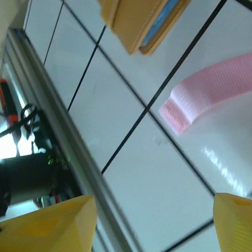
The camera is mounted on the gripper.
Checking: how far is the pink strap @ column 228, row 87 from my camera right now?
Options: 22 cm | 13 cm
13 cm
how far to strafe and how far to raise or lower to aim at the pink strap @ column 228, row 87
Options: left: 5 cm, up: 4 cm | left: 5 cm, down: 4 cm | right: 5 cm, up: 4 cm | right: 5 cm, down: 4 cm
right: 5 cm, up: 4 cm
